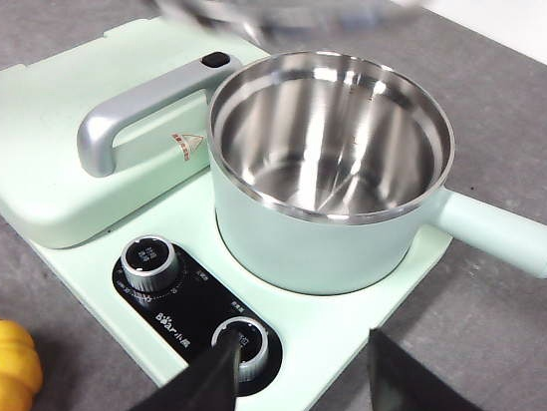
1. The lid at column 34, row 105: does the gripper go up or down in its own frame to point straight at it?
up
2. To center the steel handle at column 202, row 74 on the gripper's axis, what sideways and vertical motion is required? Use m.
left: 0.073 meters; up: 0.064 meters
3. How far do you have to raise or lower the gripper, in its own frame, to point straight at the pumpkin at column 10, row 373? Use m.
down: 0.099 meters
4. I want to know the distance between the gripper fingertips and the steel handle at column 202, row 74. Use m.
0.263 meters
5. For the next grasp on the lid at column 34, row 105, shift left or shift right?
left
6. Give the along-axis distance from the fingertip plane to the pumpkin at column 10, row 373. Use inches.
4.6 inches
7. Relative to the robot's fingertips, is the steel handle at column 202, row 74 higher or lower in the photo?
higher
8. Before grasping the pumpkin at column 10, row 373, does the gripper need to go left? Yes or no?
yes
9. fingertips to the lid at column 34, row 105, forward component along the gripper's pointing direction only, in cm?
25.4 centimeters
